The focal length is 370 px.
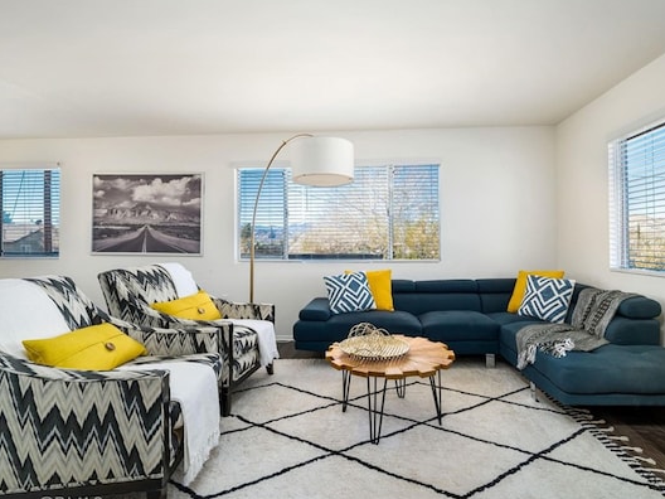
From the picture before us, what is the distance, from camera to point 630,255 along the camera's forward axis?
10.2 ft

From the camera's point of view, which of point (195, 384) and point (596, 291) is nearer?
point (195, 384)

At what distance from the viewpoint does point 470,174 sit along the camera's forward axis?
14.4 feet

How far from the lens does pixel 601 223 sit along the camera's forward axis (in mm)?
3410

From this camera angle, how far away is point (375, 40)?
8.42ft

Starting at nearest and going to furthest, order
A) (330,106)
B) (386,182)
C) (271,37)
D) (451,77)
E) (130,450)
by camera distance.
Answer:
(130,450) → (271,37) → (451,77) → (330,106) → (386,182)

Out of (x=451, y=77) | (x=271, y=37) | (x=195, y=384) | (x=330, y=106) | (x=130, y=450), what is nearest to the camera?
(x=130, y=450)

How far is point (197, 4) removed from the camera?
2.27m

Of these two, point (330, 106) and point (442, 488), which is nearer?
point (442, 488)

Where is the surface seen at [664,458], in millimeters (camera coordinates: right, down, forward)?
(1758, 1102, 1857)

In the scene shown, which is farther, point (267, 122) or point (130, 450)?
point (267, 122)

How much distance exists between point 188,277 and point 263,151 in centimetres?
200

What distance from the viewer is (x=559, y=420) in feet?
7.58

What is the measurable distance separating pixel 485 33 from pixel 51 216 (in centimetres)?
551

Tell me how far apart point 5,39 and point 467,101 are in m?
3.71

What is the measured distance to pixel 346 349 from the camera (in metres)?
2.38

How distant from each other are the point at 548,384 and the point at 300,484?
172 cm

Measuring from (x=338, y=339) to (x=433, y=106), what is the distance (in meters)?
2.52

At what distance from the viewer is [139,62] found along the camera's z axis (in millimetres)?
2999

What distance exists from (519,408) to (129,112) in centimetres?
456

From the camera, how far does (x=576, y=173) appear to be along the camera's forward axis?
384 cm

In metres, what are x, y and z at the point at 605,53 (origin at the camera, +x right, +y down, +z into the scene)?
(2.04, -1.46, 2.62)

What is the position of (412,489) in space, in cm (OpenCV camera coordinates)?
(37, 110, 170)
